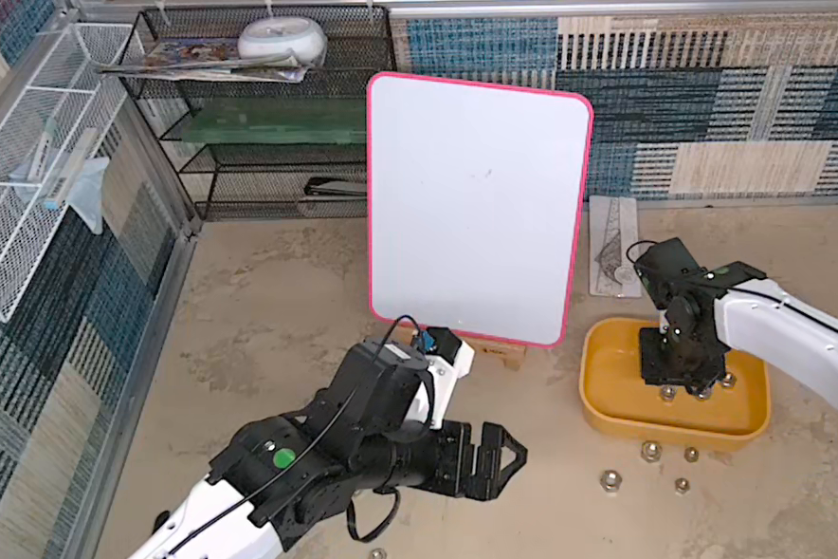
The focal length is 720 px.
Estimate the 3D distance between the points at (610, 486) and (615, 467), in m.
0.027
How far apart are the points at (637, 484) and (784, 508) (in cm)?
18.3
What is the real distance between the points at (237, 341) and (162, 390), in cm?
12.0
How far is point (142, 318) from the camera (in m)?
1.136
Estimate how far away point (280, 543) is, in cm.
49.7
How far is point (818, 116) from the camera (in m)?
1.147
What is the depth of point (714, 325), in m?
0.704
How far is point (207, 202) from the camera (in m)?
1.131
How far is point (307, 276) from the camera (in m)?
1.151
